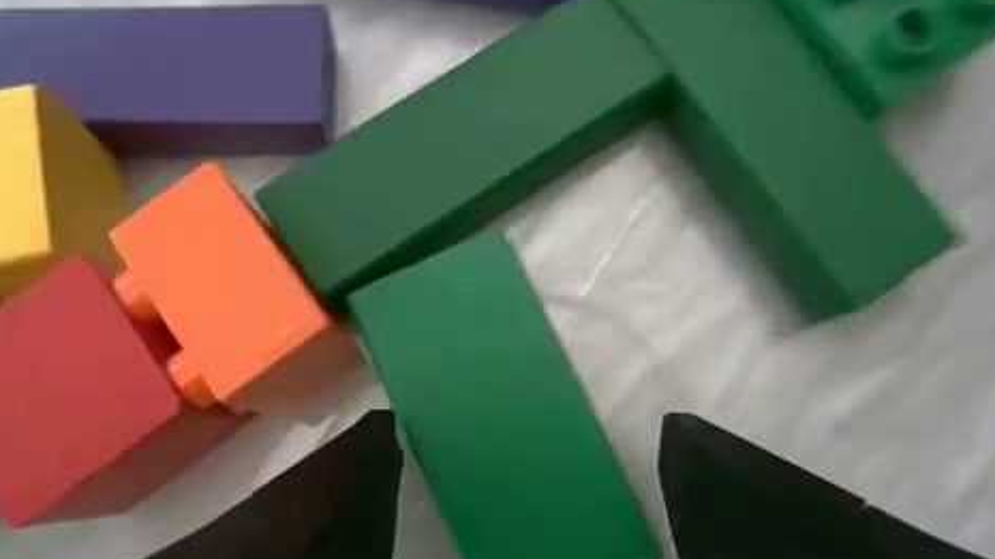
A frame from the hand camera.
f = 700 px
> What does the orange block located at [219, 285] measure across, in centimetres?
approximately 2 centimetres
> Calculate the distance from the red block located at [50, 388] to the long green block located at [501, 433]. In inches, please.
approximately 3 inches
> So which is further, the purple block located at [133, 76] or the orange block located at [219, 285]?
the purple block
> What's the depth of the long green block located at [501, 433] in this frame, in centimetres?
approximately 12 centimetres
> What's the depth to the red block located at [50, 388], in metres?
approximately 0.10 metres
